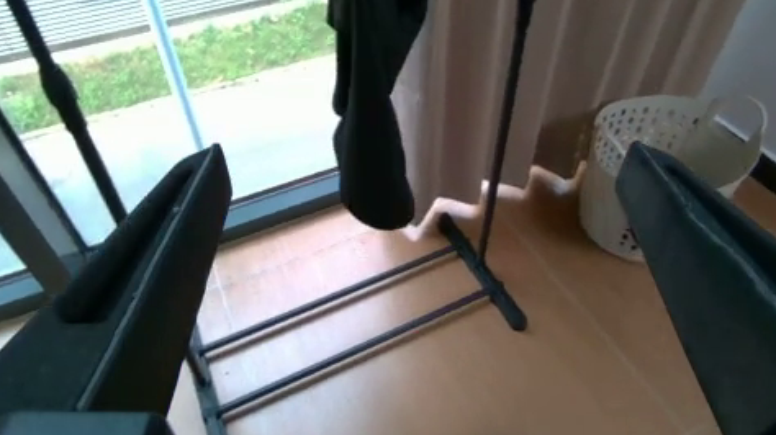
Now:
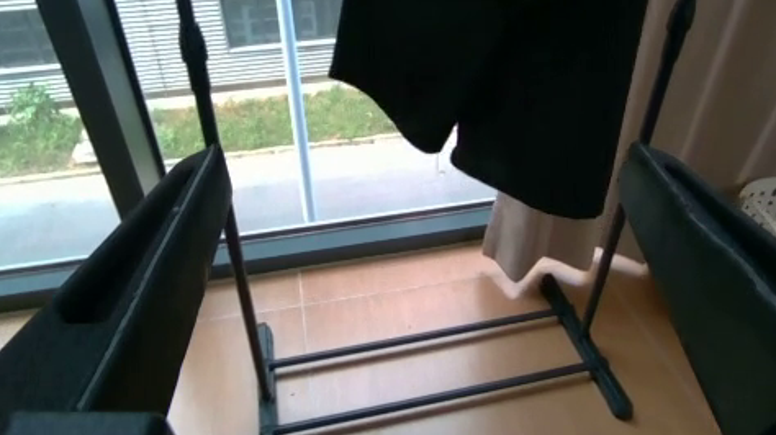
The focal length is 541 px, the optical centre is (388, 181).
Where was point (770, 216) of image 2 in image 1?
[621, 132]
